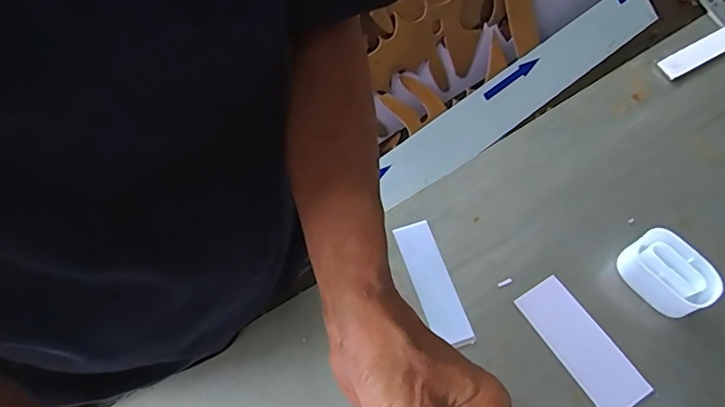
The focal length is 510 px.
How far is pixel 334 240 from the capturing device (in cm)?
29.5

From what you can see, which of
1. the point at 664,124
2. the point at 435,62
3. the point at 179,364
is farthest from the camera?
the point at 435,62

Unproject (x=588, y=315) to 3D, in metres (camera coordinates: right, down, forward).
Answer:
(0.225, 0.113, 0.500)

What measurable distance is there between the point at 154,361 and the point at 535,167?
1.438 feet

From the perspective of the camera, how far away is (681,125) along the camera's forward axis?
2.012 ft

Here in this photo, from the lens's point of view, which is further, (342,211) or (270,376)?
(270,376)

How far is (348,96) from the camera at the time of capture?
0.33m

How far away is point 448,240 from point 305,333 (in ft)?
0.59

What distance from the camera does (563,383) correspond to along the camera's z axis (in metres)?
0.48

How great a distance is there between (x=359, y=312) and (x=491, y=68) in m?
1.39

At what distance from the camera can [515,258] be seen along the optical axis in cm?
52.8

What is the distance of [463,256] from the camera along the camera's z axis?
0.54 metres

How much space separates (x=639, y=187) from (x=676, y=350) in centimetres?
17.9

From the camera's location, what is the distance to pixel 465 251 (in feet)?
1.76

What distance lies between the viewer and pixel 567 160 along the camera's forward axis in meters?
0.59

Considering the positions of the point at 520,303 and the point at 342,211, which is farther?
the point at 520,303

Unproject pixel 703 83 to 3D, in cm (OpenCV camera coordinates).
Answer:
(42.1, -14.6, 64.2)

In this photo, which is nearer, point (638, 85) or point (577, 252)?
point (577, 252)

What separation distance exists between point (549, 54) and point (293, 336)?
4.455 feet

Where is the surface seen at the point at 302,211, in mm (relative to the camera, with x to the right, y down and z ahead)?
(-38, 6, 325)

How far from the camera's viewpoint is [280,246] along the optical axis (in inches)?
15.44

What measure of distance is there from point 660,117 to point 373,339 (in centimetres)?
52.9

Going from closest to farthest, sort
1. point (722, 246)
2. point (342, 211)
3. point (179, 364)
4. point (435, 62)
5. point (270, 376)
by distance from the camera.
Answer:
point (342, 211)
point (179, 364)
point (270, 376)
point (722, 246)
point (435, 62)
